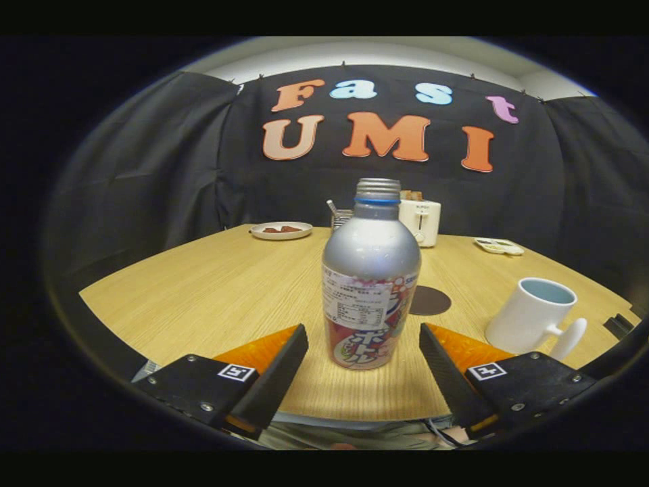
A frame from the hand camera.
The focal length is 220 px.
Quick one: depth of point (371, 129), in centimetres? 68.1
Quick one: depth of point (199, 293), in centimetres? 29.8
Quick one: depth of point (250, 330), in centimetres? 21.2
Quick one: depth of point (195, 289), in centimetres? 31.4
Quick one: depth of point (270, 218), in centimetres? 91.8
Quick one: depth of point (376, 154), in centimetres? 70.9
